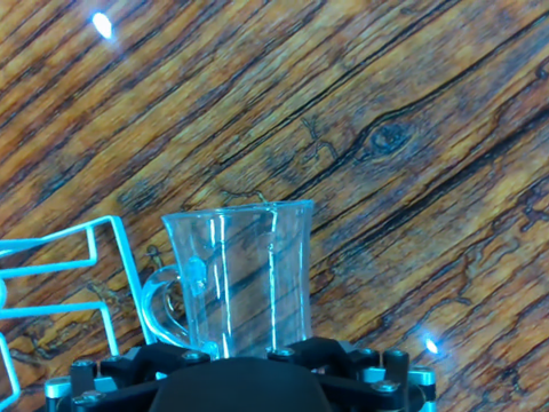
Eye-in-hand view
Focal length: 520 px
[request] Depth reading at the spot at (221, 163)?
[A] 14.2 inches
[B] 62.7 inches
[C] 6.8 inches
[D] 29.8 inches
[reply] A
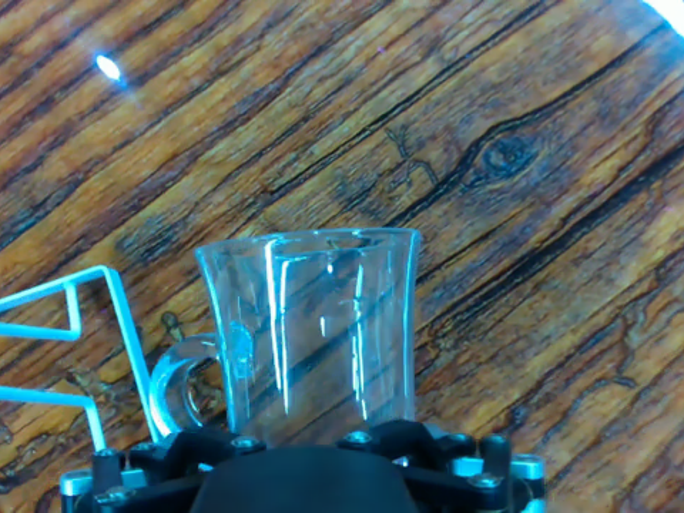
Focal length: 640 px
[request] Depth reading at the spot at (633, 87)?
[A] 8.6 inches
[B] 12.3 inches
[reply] B
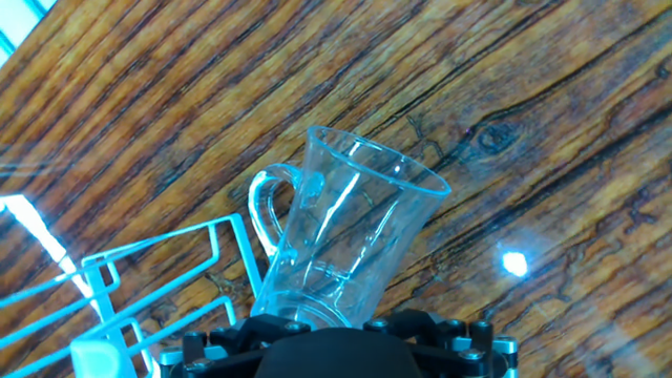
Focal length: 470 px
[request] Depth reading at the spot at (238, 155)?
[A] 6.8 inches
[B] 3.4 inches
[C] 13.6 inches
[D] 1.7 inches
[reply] C
